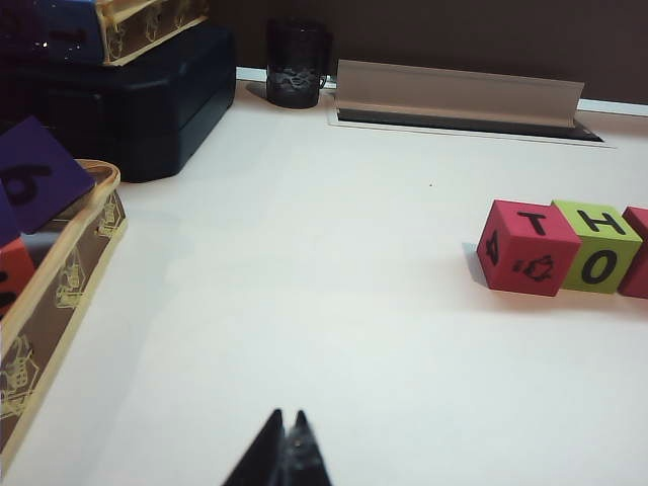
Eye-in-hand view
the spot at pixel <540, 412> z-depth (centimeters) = 25.9
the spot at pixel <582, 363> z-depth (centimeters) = 29.3
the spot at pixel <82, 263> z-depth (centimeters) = 29.4
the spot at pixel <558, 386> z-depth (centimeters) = 27.6
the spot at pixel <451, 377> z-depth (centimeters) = 27.3
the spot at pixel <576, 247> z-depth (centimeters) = 32.2
